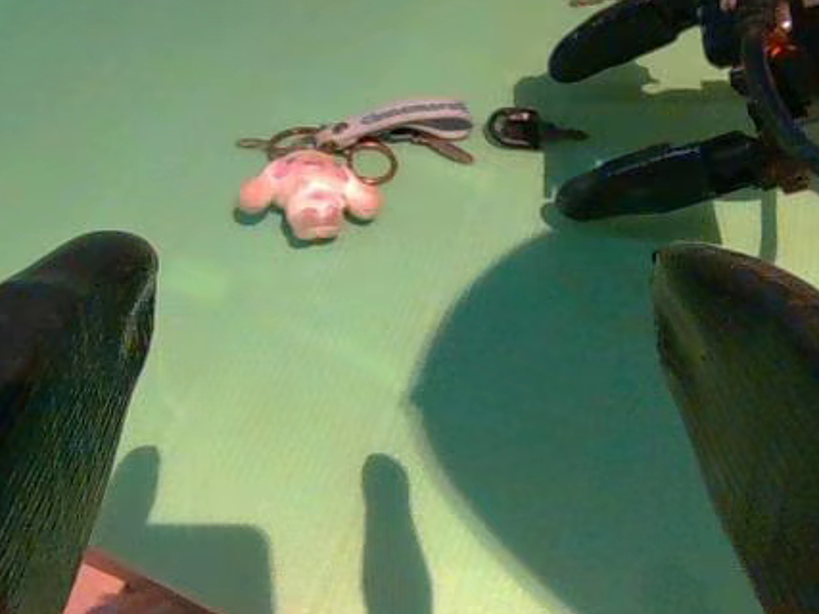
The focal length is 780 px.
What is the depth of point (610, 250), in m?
0.315
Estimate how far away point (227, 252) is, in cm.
30.9
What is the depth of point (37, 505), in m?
0.068
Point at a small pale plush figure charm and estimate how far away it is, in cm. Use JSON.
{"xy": [313, 187], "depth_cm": 31.6}
